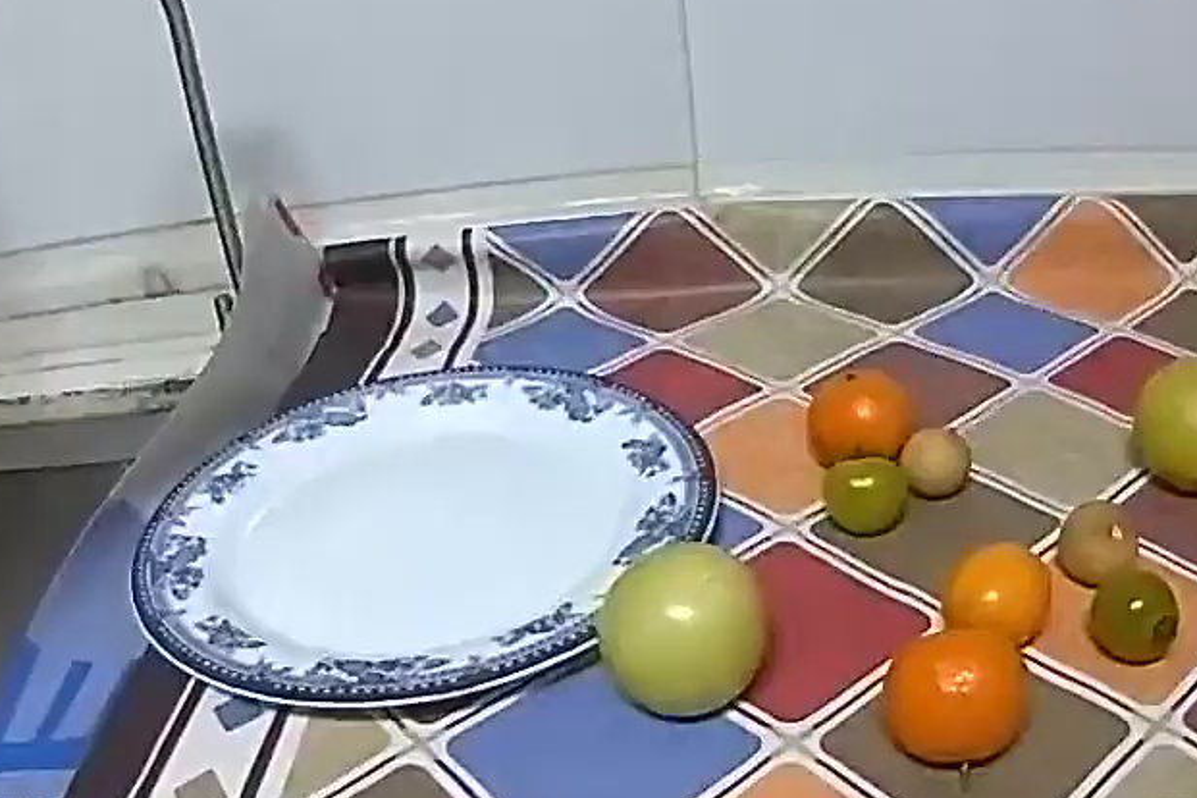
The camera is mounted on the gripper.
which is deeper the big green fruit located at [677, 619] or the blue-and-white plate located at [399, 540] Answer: The more distant is the blue-and-white plate.
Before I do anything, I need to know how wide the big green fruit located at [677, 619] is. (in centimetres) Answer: Somewhere near 5.0 centimetres.
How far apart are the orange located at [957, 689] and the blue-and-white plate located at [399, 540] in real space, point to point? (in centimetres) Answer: Around 22.3 centimetres.
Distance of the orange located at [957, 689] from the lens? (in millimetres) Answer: I'd say 304 millimetres.
